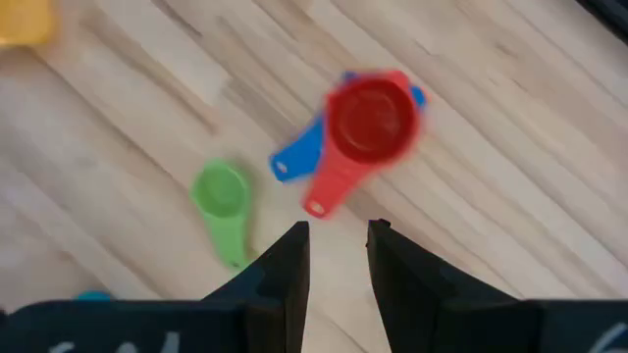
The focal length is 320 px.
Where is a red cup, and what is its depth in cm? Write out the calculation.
Location: (371, 114)
Endpoints: (326, 106), (377, 169)
Size in the image = sqrt((377 - 326)**2 + (169 - 106)**2) = 81 px
Actual size ~ 6.9 cm
Distance from the camera = focal length * actual size / size in the image = 320 * 6.9 / 81 = 27.3 cm
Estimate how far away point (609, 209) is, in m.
0.298
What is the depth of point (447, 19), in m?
0.293
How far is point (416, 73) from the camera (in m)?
0.306
